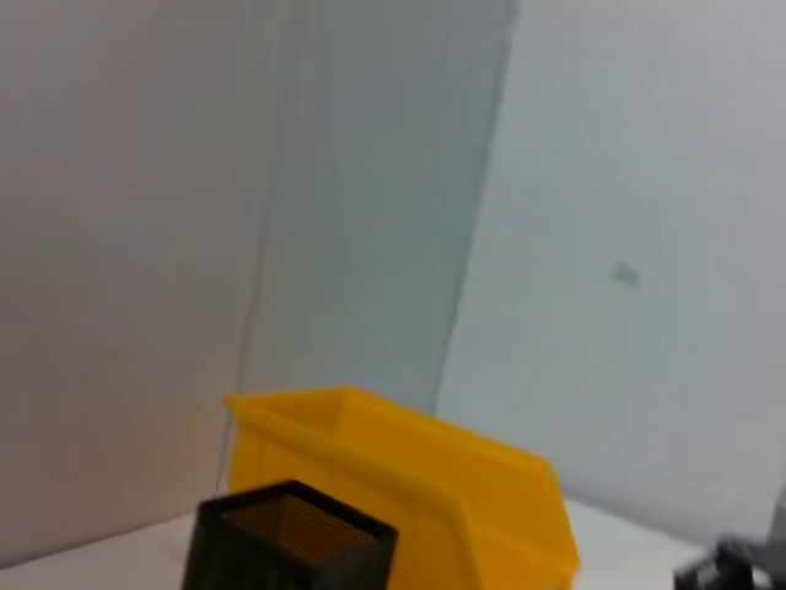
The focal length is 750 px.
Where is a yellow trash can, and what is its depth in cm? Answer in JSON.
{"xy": [462, 521], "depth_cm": 40.6}
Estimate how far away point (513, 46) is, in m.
0.938
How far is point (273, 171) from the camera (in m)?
0.604
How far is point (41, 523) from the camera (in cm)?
48.5
